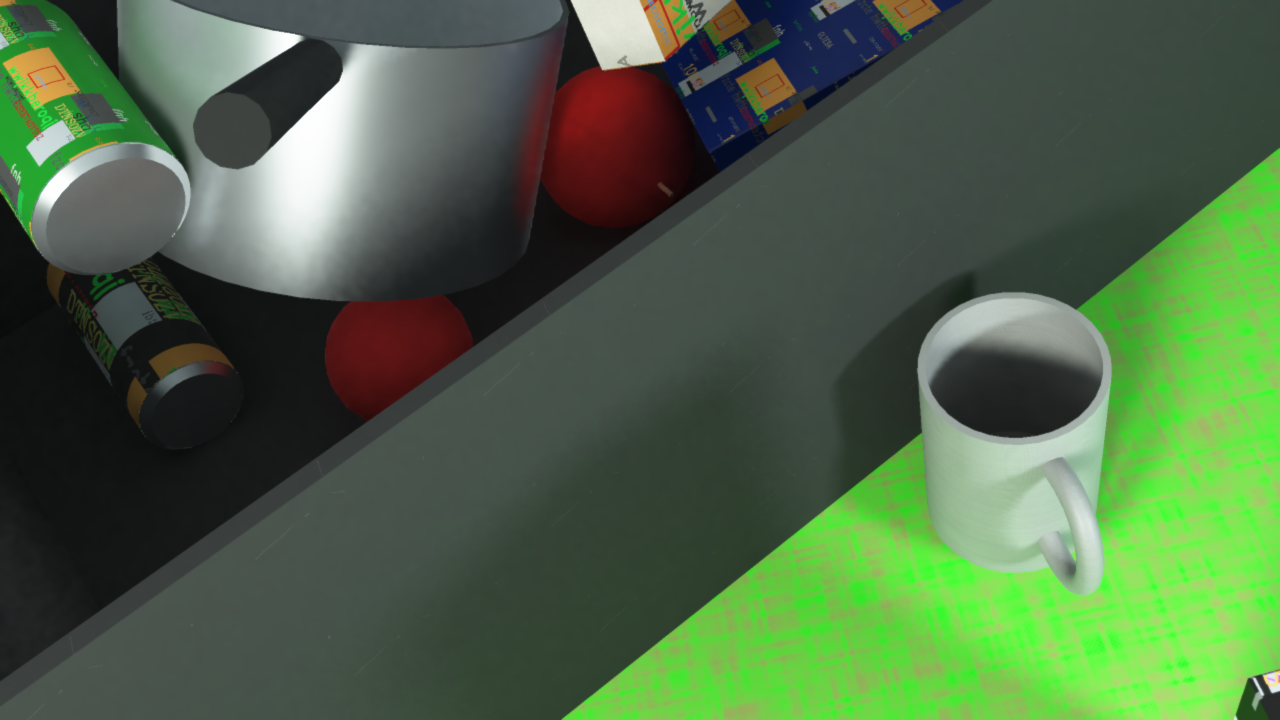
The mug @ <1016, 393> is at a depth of 24.1 inches.
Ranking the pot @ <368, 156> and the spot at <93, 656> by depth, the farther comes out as the pot @ <368, 156>.
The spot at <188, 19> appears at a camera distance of 22.5 inches.
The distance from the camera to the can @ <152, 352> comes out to 27.3 inches.
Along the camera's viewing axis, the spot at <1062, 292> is 25.7 inches out.
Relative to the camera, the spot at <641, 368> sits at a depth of 19.2 inches.
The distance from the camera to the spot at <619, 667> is 23.8 inches.
